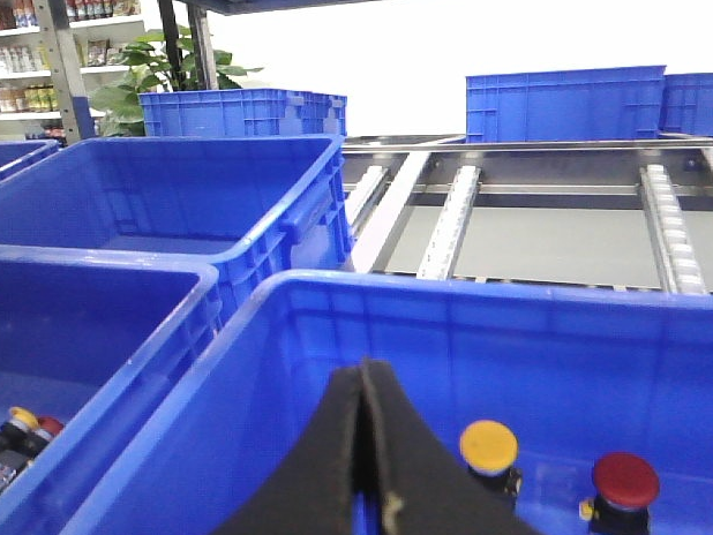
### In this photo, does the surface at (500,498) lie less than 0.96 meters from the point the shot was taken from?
Yes

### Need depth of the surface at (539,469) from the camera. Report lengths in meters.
It's about 0.454 meters away.

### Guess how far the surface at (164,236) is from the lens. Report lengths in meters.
I'd say 0.888 meters.

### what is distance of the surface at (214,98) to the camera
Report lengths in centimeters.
Estimated at 157.4 centimeters.

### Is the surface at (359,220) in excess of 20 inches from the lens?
Yes

